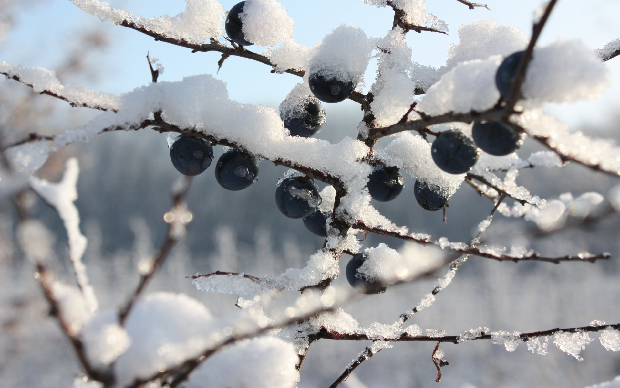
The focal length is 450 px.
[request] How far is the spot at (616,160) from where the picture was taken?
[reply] Approximately 117 millimetres.
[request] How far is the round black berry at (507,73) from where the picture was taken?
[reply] Approximately 119 millimetres.
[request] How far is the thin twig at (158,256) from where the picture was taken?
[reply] Approximately 91 millimetres.
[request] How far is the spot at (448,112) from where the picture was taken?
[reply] Approximately 139 millimetres.
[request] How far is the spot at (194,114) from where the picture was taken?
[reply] Approximately 164 millimetres.
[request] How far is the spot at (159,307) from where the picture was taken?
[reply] Approximately 128 millimetres.
